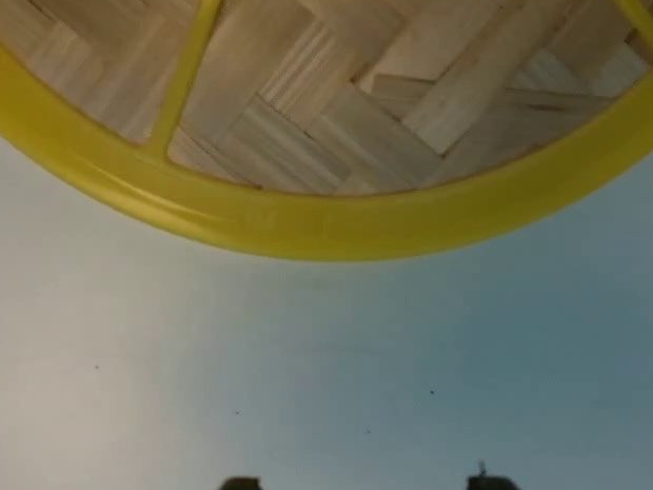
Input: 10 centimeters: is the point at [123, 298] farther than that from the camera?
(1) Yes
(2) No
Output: 1
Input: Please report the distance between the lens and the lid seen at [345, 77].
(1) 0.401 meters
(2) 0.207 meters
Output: 2
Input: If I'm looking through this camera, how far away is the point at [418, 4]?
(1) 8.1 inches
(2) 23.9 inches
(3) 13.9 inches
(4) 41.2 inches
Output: 1
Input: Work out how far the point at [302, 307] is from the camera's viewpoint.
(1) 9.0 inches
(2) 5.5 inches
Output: 1
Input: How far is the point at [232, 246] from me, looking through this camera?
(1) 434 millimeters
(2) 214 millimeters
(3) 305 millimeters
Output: 2
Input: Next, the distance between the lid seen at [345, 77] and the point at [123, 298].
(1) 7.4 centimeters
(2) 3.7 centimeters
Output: 1
